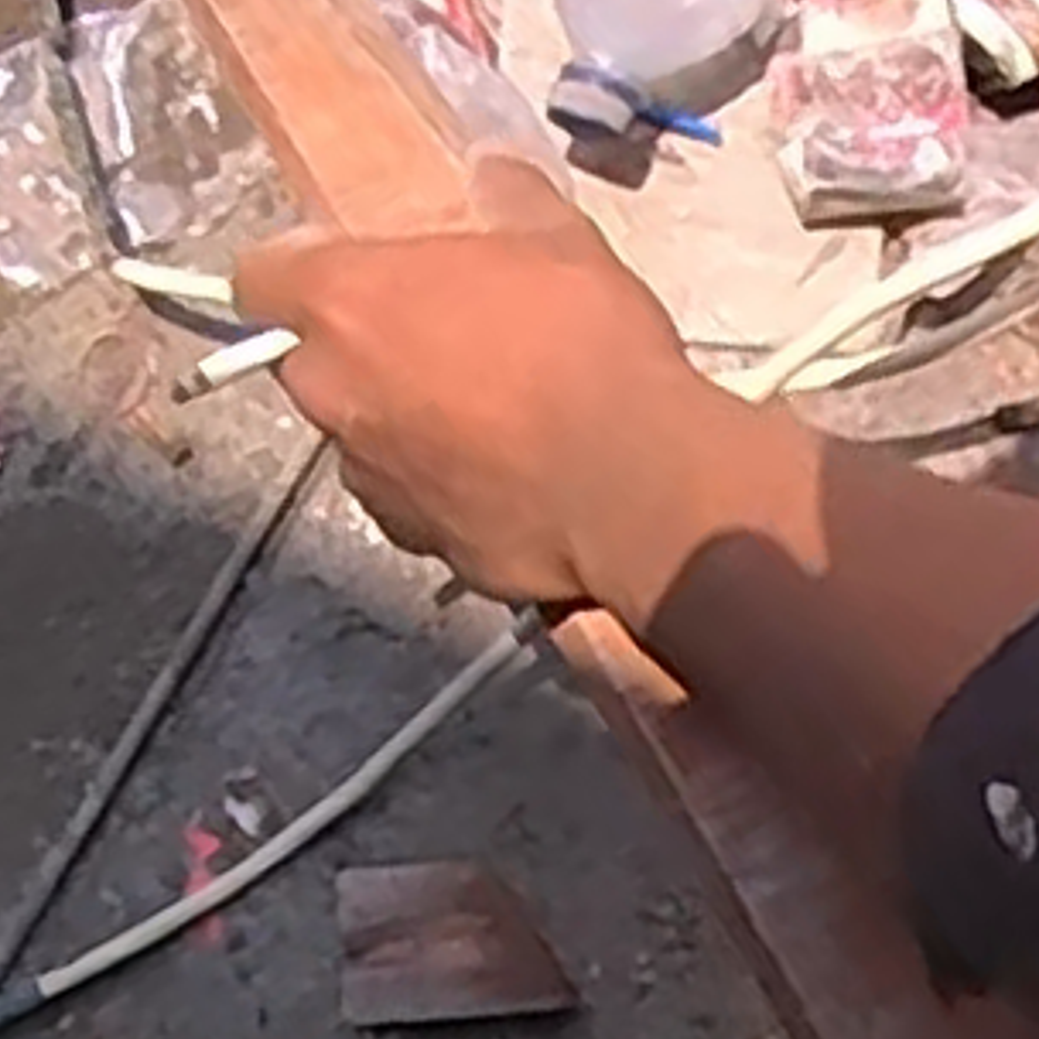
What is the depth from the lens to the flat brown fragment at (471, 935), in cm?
71.2
